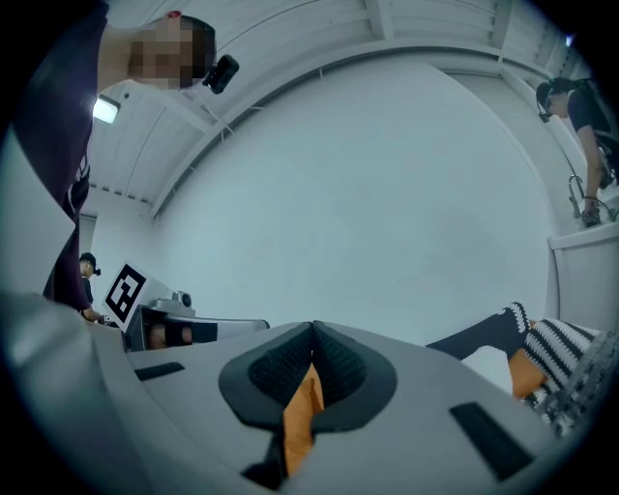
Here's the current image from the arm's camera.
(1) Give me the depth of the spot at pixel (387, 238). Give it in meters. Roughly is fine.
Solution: 0.59
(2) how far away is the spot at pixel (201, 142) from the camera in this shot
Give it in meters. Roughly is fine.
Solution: 1.08
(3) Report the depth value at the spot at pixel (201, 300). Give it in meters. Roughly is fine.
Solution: 0.99
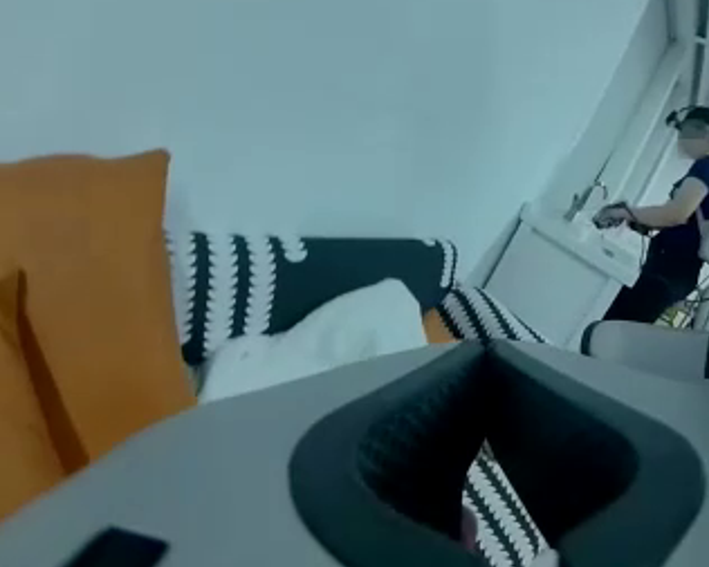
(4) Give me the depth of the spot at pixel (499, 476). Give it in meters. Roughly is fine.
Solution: 0.70
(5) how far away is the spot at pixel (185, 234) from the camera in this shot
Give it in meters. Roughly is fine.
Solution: 0.56
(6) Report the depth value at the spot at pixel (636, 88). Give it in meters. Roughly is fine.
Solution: 1.72
